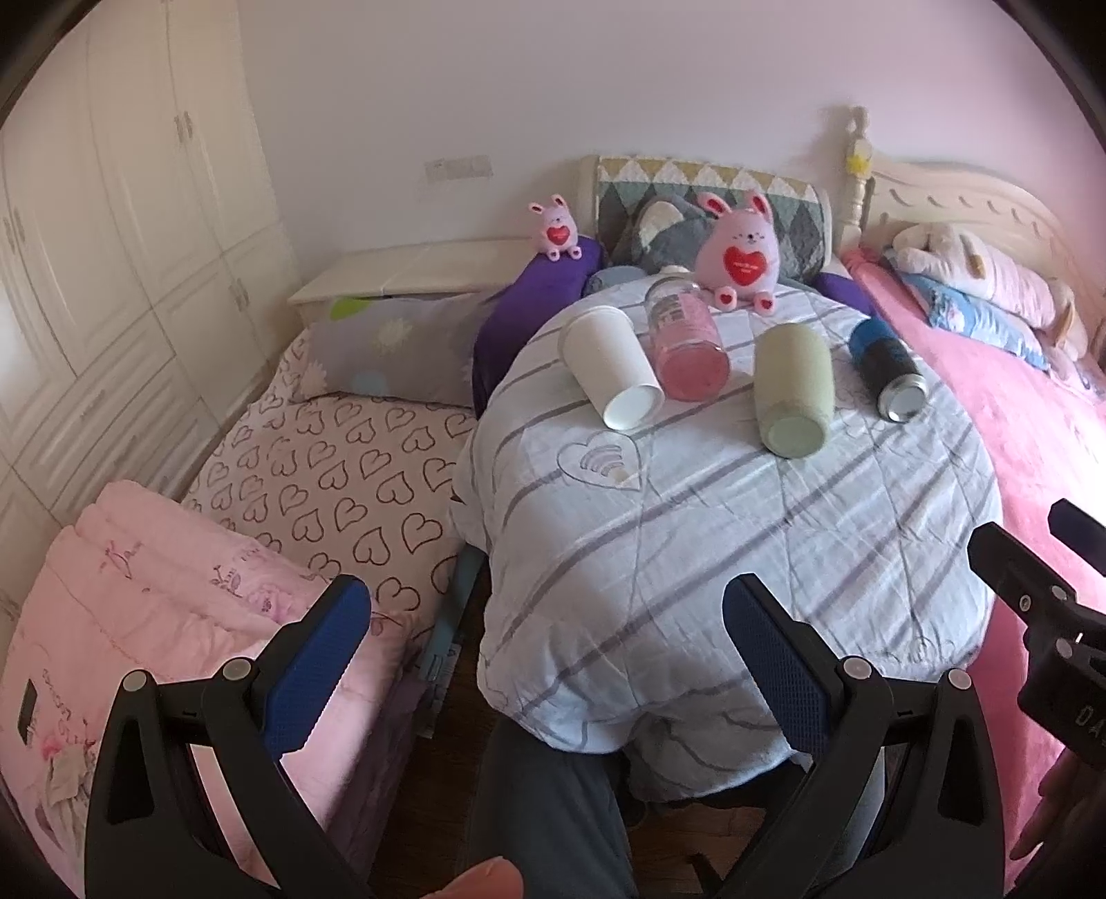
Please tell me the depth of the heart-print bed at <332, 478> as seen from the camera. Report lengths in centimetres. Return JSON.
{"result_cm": 93.9}
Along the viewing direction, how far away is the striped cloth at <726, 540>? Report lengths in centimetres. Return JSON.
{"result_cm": 26.8}
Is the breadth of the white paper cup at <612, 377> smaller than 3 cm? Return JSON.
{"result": false}
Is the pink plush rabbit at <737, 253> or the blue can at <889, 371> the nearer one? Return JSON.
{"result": "blue can"}
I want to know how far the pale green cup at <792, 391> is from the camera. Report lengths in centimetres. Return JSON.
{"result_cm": 28.6}
